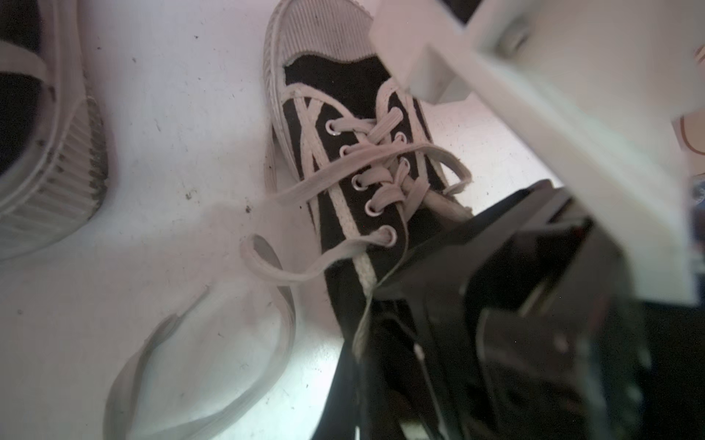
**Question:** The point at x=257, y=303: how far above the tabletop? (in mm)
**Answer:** Approx. 0 millimetres.

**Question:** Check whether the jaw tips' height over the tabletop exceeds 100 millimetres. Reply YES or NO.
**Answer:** NO.

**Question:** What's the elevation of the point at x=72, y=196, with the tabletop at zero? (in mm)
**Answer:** Approx. 23 millimetres.

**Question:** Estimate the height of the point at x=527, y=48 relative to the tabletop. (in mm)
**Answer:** Approx. 126 millimetres.

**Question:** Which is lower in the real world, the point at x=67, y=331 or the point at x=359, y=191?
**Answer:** The point at x=67, y=331.

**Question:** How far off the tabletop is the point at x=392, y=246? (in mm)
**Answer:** Approx. 64 millimetres.

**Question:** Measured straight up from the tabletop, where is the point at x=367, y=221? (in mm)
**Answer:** Approx. 58 millimetres.

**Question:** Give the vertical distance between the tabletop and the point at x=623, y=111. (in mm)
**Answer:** Approx. 134 millimetres.

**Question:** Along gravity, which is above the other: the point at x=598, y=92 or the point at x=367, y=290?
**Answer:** The point at x=598, y=92.

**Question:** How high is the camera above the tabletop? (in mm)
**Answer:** Approx. 154 millimetres.

